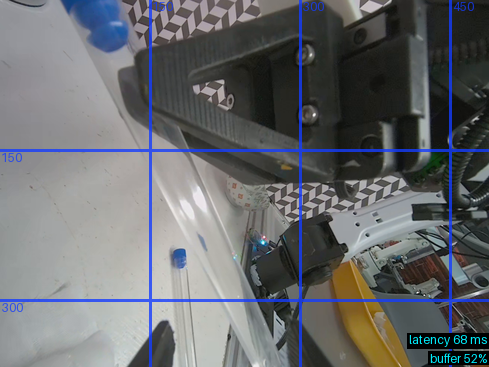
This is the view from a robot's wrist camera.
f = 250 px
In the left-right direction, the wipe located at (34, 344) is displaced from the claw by 5.0 inches left.
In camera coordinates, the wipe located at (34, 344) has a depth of 6.7 inches.
